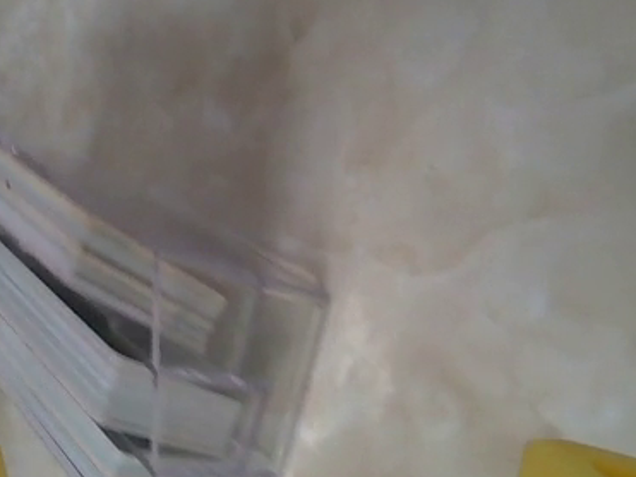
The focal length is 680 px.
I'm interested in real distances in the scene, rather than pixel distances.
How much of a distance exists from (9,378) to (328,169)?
129 millimetres

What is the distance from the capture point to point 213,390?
0.186 m

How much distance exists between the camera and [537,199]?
15.6cm

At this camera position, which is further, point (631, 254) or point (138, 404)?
point (138, 404)

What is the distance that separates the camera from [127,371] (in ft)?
0.526

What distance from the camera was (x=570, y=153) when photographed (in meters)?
0.150

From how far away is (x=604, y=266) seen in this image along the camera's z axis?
14.7 cm

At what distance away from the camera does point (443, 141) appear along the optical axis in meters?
0.170

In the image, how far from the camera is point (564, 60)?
149mm

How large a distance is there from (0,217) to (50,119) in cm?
15.6

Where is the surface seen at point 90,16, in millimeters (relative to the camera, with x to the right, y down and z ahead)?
(-97, -94, 276)

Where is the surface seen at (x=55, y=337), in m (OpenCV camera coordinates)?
(-0.069, 0.026, 0.174)

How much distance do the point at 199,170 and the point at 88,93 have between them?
8.4 centimetres

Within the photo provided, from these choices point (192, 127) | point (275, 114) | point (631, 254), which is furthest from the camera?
point (192, 127)

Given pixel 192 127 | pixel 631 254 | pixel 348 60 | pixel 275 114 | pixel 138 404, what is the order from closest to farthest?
pixel 631 254
pixel 138 404
pixel 348 60
pixel 275 114
pixel 192 127

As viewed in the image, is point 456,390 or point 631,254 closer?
point 631,254

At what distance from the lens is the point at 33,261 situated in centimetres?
18.7

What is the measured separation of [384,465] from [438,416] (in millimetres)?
25

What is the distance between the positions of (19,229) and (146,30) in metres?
0.119

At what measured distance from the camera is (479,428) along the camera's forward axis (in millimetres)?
170

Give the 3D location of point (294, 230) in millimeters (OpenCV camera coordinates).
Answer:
(-8, -2, 206)

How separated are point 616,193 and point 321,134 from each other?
82mm
